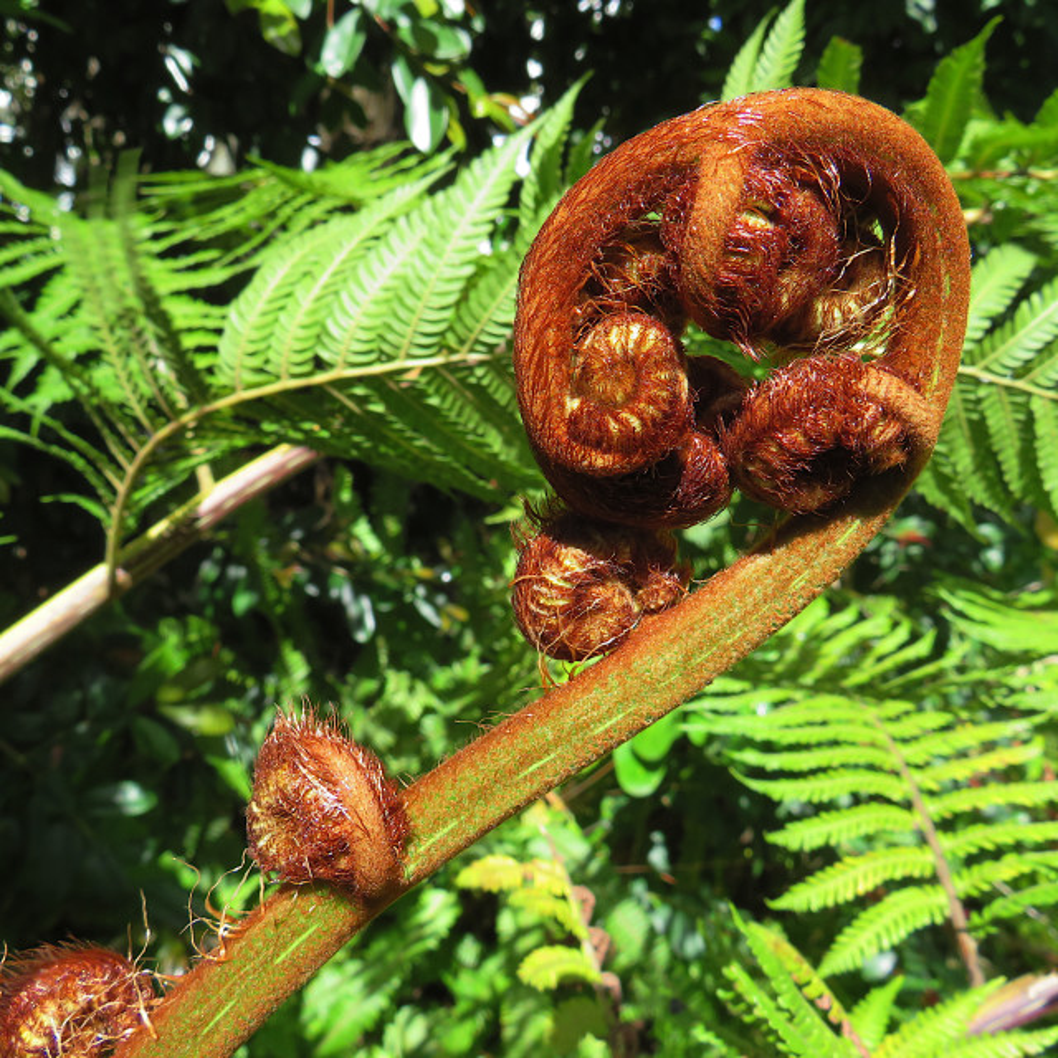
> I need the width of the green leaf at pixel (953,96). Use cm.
Best guess: 2.1 cm.
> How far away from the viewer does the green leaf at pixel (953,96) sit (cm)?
That's 59.8 cm.
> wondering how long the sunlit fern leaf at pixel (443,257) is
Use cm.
around 9.5 cm
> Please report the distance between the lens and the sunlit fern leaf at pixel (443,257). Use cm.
It's roughly 51.3 cm from the lens.
